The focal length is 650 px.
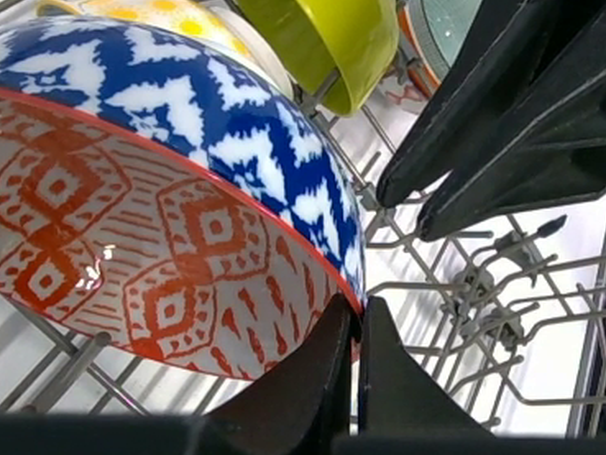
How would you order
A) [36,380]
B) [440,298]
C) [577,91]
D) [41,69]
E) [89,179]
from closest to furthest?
[41,69] < [577,91] < [89,179] < [36,380] < [440,298]

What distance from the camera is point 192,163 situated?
110 millimetres

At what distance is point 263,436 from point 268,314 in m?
0.125

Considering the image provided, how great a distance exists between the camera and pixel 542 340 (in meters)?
0.586

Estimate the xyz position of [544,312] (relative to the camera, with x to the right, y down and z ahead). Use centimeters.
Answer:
(23.1, 8.2, 59.3)

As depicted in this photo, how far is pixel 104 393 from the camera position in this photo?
0.297m

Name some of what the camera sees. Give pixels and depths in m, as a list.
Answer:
- bowl (109, 188): 0.198 m

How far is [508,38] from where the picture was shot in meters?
0.181

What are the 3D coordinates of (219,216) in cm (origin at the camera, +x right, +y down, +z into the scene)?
(-2.4, -0.3, 19.7)

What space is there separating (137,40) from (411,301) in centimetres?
35.4

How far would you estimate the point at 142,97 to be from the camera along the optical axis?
0.367 feet

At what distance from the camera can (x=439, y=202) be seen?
16.8 cm

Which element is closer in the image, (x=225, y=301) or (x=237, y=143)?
(x=237, y=143)

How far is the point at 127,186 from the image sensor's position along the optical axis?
0.649 ft

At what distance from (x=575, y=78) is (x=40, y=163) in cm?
14.9

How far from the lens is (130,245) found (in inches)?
8.27

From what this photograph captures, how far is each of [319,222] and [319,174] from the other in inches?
0.44

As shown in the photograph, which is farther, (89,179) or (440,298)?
(440,298)
